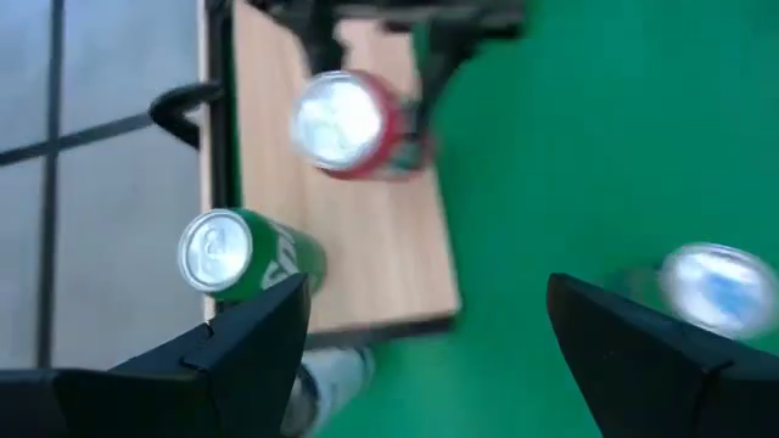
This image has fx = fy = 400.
Looking at the wrist camera feed, what's the up/down separation between the pale can at pixel 329,377 and the gripper's pointing line?
A. up 129 mm
B. down 129 mm
B
How far forward along the gripper's axis does the pale can at pixel 329,377 sit relative to the gripper's fingertips?
A. 215 mm
B. 111 mm
B
What's the left-right separation from the fingertips to the pale can at pixel 329,377?
A. right 53 mm
B. left 53 mm
B
